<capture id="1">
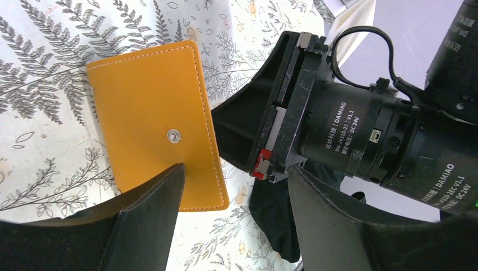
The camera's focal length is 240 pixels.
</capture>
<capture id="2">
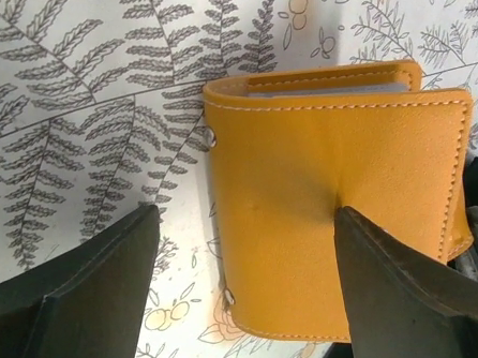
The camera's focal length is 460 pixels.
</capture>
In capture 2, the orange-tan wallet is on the right.
